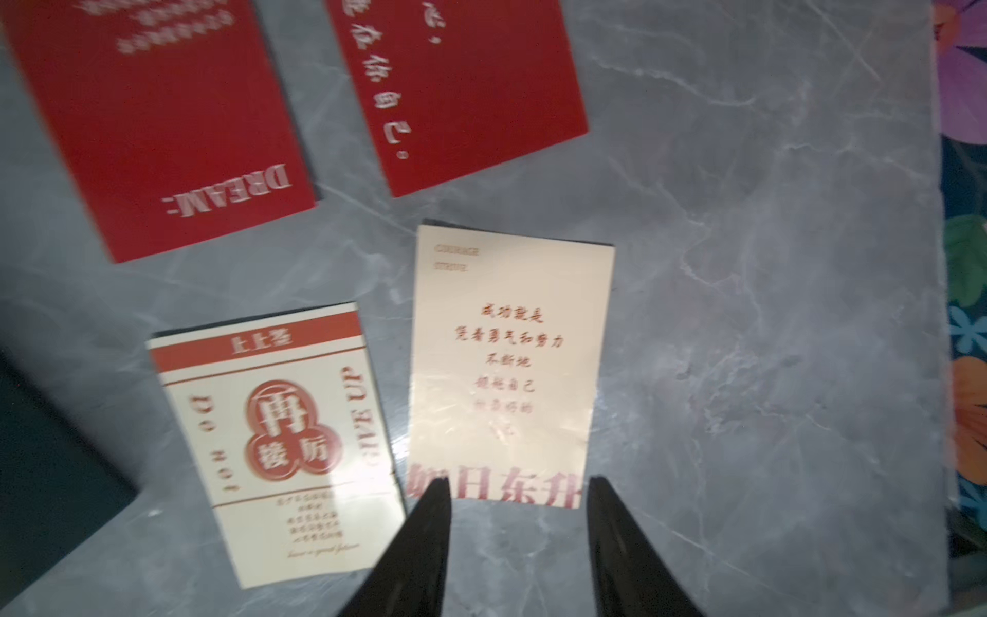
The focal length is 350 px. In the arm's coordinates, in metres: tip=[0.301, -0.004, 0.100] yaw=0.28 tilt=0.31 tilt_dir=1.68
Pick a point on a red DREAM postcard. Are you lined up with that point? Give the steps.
Red DREAM postcard: pixel (160, 122)
Going straight down, the gripper lands at: (496, 375)
Gap right in the image: about -0.152 m
Gap up in the image: about 0.113 m
Image right, in the arm's axes = (cos(yaw), sin(yaw)) = (cos(0.28), sin(0.28)) = (0.961, 0.276)
Image up, in the arm's axes = (-sin(yaw), cos(yaw)) = (-0.276, 0.961)
Move = gap right * image right + gap up * image up = -0.152 * (0.961, 0.276) + 0.113 * (-0.276, 0.961) = (-0.177, 0.067) m
Target = tip + move = (0.301, -0.004) + (-0.177, 0.067) = (0.124, 0.063) m
Distance to move = sqrt((-0.177)^2 + 0.067^2) = 0.189 m
Lined up (within 0.02 m)? 0.189 >= 0.02, so no
